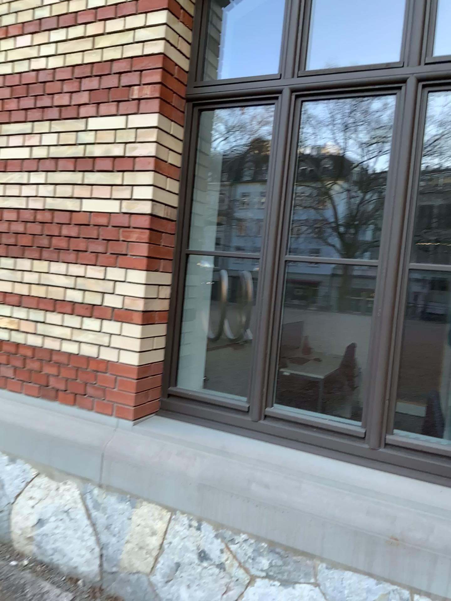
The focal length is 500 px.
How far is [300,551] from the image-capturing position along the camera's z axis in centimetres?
203

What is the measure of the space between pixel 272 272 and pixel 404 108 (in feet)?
3.08

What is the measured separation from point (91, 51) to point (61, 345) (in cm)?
158

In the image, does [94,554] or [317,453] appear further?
[94,554]

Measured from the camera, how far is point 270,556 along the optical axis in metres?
2.09

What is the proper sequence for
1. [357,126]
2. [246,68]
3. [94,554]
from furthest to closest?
[246,68]
[357,126]
[94,554]

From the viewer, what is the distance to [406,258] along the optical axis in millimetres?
2201

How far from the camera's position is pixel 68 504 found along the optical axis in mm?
2576

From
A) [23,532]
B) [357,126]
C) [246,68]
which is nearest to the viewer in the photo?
[23,532]

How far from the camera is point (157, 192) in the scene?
2.54m

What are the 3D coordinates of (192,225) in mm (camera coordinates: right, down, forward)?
(-189, -405, 2945)

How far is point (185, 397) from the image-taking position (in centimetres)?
271

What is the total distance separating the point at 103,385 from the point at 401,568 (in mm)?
1589

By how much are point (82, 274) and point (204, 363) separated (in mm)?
1020

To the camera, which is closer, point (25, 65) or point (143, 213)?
point (143, 213)

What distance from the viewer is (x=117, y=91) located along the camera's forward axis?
2568 millimetres

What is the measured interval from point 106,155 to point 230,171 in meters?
2.33

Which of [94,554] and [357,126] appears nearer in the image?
[94,554]

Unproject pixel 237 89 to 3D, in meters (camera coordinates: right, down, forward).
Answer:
(0.06, -1.02, 2.47)

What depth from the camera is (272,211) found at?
2.46 m

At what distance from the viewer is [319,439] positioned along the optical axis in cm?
231

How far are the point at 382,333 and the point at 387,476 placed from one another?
0.60 meters

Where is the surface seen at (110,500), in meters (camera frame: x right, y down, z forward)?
(-0.56, 1.01, 2.45)
